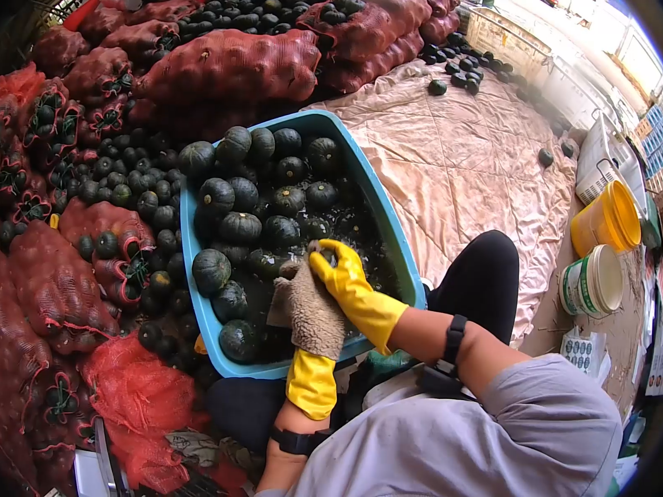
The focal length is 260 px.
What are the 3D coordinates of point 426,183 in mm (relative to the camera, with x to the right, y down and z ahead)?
(352, -236, 873)

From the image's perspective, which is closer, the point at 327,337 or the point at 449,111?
the point at 327,337

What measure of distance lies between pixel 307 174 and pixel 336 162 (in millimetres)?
90

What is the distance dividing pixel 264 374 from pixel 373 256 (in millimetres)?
333

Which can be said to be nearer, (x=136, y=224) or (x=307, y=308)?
(x=307, y=308)

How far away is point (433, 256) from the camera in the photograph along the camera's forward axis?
31.44 inches

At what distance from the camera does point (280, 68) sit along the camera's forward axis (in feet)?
2.456

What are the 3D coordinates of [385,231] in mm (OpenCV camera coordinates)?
(126, -38, 588)

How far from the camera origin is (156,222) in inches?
30.33

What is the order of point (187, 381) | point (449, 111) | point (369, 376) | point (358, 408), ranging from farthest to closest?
point (449, 111), point (187, 381), point (369, 376), point (358, 408)

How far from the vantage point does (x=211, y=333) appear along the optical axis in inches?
18.09

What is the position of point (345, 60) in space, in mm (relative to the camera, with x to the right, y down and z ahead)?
(75, -805, 879)

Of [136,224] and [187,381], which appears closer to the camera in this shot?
[187,381]

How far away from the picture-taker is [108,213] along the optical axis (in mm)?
674

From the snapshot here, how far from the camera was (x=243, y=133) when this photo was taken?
0.524m

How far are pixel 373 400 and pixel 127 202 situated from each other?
1033 millimetres

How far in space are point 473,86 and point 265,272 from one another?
1360 mm

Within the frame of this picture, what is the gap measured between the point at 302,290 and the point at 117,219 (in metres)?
0.775

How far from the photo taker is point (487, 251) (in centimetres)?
39.3

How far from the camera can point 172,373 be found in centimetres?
59.3

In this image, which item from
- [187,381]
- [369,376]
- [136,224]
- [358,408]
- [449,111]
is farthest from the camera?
[449,111]

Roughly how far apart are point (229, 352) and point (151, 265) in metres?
0.556

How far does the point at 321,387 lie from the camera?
35.4 cm
